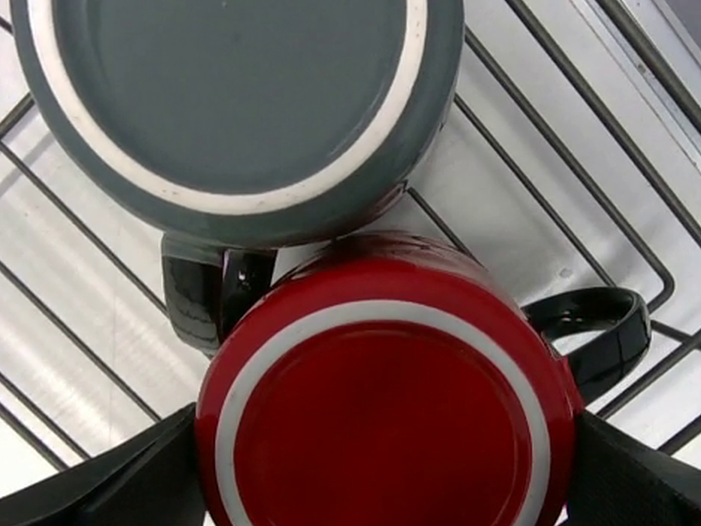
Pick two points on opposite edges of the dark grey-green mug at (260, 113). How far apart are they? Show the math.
Real span ≈ 7.5 cm
Edges: (42, 113), (447, 113)
Apparent span = 447 − 42 = 405 px
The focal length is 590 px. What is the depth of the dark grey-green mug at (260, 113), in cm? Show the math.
Depth = focal length × real span / apparent span = 590 × 7.5 / 405 = 10.9 cm
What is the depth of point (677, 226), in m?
0.223
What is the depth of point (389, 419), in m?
0.119
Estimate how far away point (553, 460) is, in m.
0.121
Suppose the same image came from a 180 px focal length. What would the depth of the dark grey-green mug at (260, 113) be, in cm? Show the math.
Depth = focal length × real span / apparent span = 180 × 7.5 / 405 = 3.3 cm
